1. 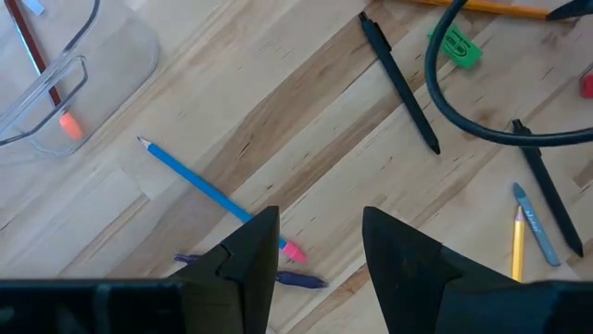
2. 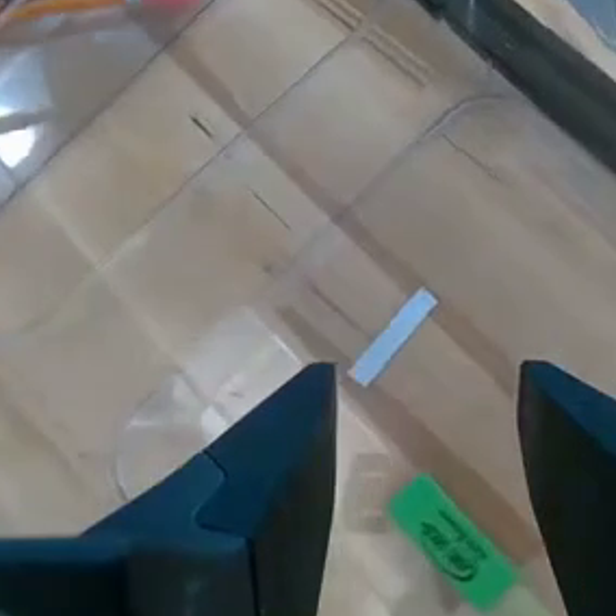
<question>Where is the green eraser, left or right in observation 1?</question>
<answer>right</answer>
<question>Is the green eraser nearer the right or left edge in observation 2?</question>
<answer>right</answer>
